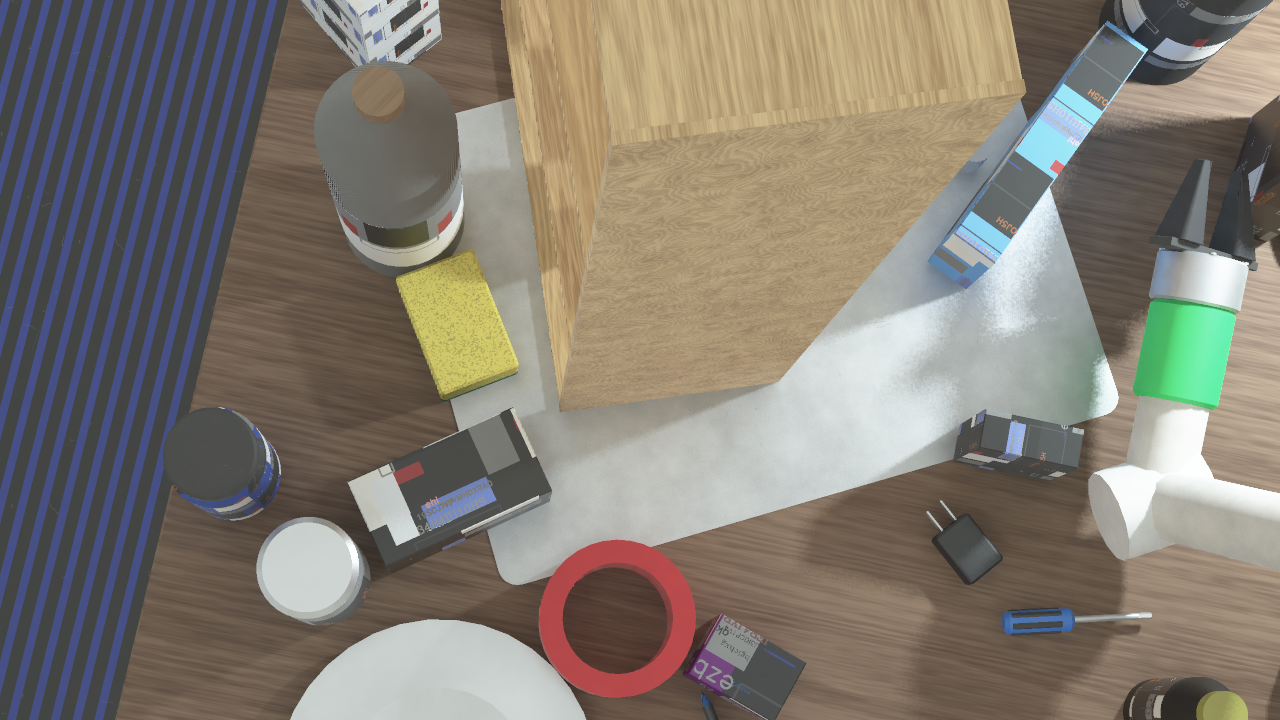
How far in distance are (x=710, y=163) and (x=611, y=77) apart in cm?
6.5

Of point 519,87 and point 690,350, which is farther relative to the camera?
point 519,87

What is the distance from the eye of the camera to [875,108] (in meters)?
0.767

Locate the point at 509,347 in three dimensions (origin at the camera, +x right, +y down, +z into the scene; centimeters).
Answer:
(-9.2, -0.9, 141.9)

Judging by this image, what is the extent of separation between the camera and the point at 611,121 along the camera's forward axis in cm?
75.9

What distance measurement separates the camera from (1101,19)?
1522 mm

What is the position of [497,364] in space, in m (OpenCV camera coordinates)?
(-0.100, 0.003, 1.416)

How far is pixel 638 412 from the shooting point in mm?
1453

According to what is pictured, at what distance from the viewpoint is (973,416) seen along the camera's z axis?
1.423 metres

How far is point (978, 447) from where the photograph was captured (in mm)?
1384

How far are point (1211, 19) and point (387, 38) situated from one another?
0.568 metres

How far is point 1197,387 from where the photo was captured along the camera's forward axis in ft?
4.471

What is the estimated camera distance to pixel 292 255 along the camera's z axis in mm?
1456

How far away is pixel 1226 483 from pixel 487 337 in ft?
1.683

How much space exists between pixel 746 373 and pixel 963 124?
60.4 centimetres

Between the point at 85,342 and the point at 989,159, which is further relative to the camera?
the point at 85,342

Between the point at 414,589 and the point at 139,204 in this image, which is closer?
the point at 414,589
